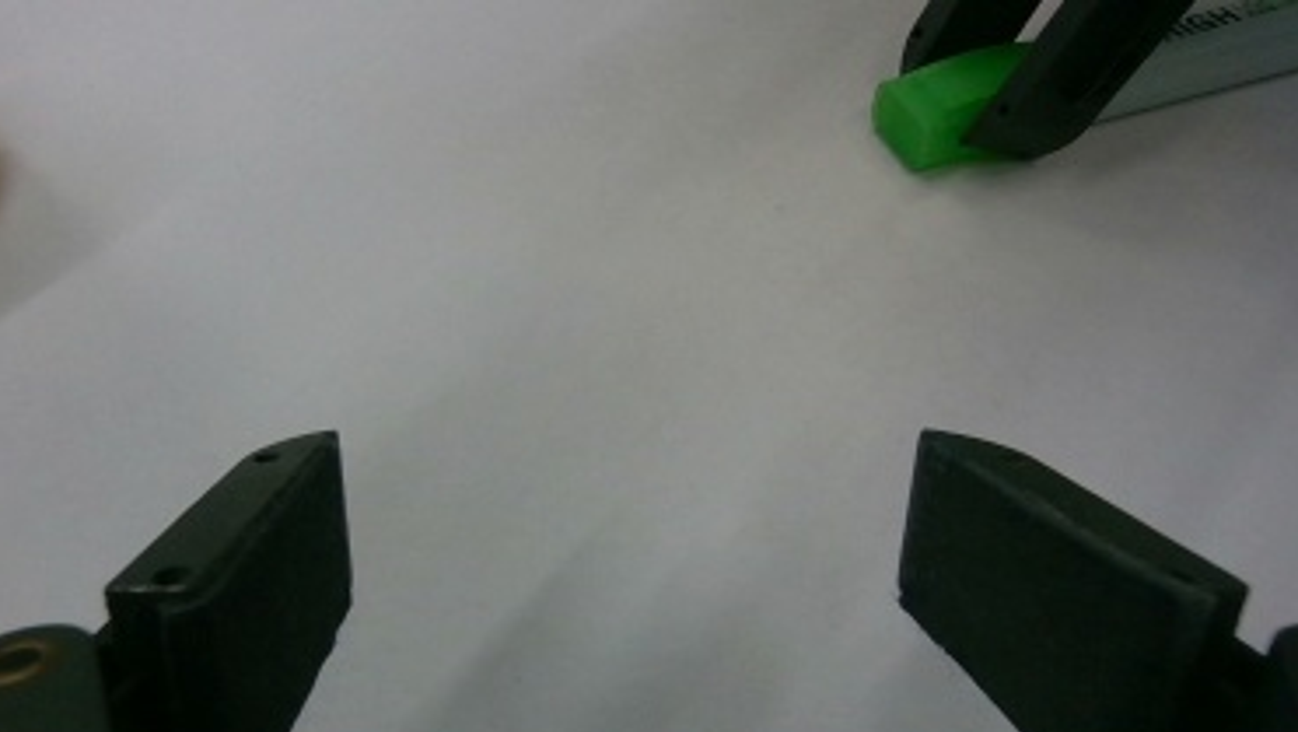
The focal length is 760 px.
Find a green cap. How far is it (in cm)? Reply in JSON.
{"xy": [932, 103], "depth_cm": 17.2}
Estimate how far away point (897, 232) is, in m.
0.171
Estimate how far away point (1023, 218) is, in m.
0.170
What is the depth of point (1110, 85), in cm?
15.4
